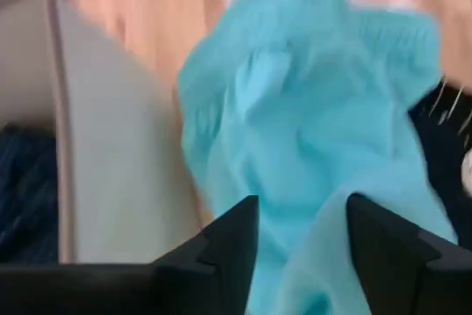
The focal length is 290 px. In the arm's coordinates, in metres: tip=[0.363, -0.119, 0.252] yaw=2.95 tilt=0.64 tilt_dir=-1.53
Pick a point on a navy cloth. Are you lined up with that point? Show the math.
Navy cloth: pixel (25, 161)
Going straight down, the gripper lands at: (320, 230)
Gap right in the image ≈ -0.345 m
Gap up in the image ≈ 0.079 m
Image right, in the arm's axes = (cos(yaw), sin(yaw)) = (cos(2.95), sin(2.95)) = (-0.982, 0.190)
Image up, in the arm's axes = (-sin(yaw), cos(yaw)) = (-0.190, -0.982)
Move = gap right · image right + gap up · image up = -0.345 · (-0.982, 0.190) + 0.079 · (-0.190, -0.982) = (0.324, -0.143) m
Goal = tip + move = (0.363, -0.119) + (0.324, -0.143) = (0.687, -0.262) m
Length of the move = √(0.324² + (-0.143)²) = 0.354 m
Lined up (within 0.02 m)? 0.354 ≥ 0.02, so no
